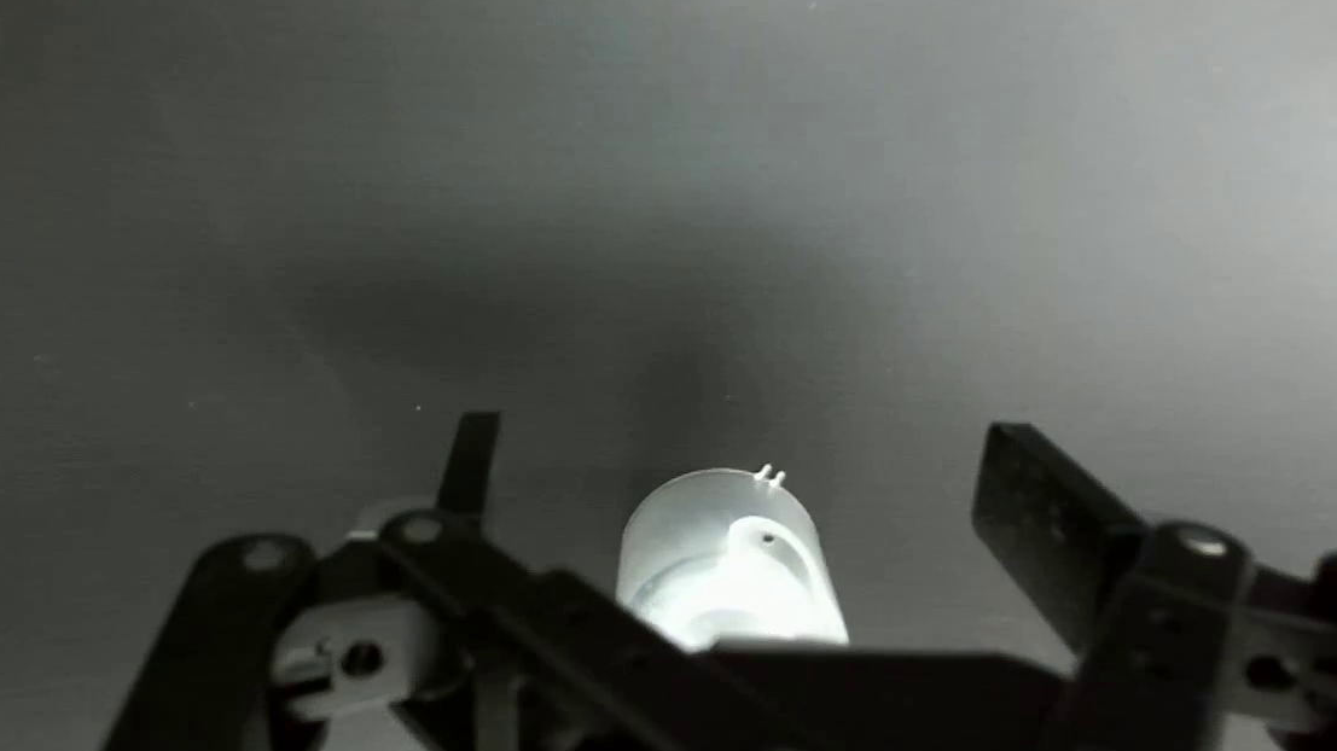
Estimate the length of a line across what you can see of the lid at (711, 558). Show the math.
Actual size ≈ 5.5 cm
Edges: (618, 562), (822, 554)
Apparent size = √((822 - 618)² + (562 - 554)²) = 204 px
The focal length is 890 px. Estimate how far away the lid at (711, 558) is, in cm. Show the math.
Depth = focal length × actual size / apparent size = 890 × 5.5 / 204 = 24.0 cm
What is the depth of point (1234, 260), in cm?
23.3
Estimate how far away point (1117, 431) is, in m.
0.249
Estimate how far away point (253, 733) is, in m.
0.081
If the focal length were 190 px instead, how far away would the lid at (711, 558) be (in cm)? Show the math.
Depth = focal length × actual size / apparent size = 190 × 5.5 / 204 = 5.1 cm
